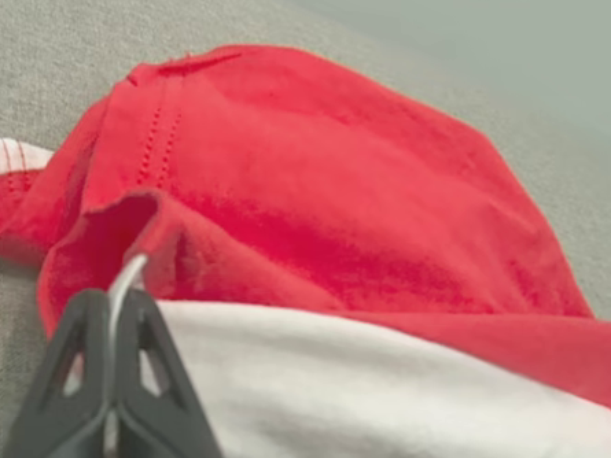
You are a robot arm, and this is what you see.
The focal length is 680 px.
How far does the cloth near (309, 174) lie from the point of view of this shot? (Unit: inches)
7.0 in.

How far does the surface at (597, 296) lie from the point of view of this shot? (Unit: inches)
13.1 in.

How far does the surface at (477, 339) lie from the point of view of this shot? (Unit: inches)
7.1 in.

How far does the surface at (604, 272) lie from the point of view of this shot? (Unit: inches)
14.1 in.

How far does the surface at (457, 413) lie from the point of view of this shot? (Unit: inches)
6.8 in.

